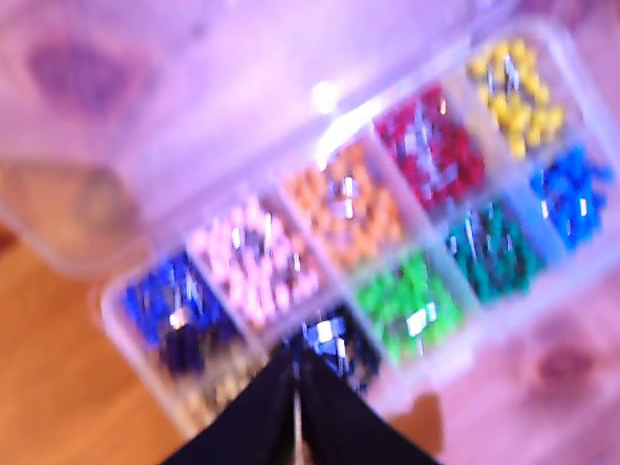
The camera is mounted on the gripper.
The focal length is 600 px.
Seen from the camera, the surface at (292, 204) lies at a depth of 15 centimetres.
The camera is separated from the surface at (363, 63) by 16 centimetres.
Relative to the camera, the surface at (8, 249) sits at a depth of 15 centimetres.
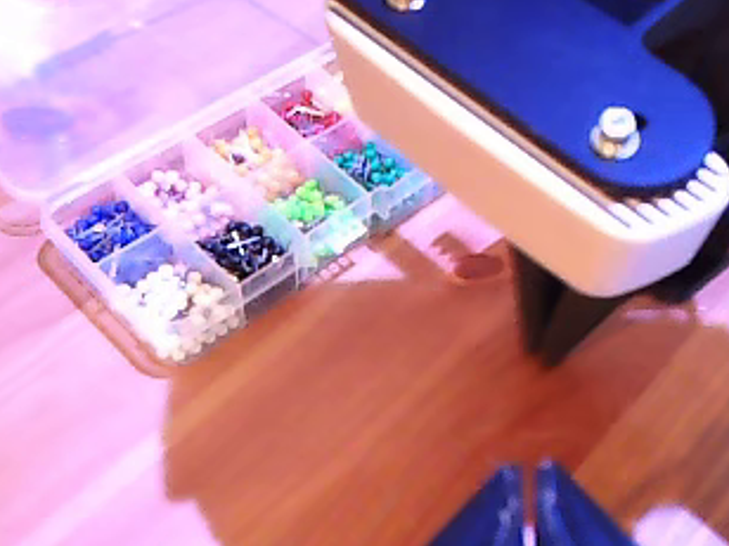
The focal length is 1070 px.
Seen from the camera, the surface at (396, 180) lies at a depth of 34 centimetres.
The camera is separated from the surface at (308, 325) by 32 centimetres.
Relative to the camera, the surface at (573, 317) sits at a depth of 28 centimetres.
